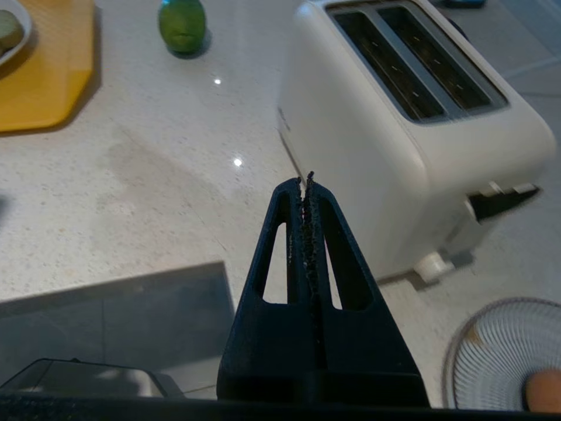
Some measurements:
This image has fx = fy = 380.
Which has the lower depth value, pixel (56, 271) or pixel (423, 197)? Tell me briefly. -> It's pixel (423, 197).
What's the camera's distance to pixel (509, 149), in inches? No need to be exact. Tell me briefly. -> Its depth is about 10 inches.
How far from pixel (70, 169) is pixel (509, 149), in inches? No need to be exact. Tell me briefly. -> Roughly 15 inches.
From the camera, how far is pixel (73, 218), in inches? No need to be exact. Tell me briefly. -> Close to 14 inches.
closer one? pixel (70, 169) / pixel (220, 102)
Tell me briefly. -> Going with pixel (70, 169).
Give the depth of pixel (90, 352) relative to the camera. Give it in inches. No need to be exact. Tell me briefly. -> I'd say 11 inches.
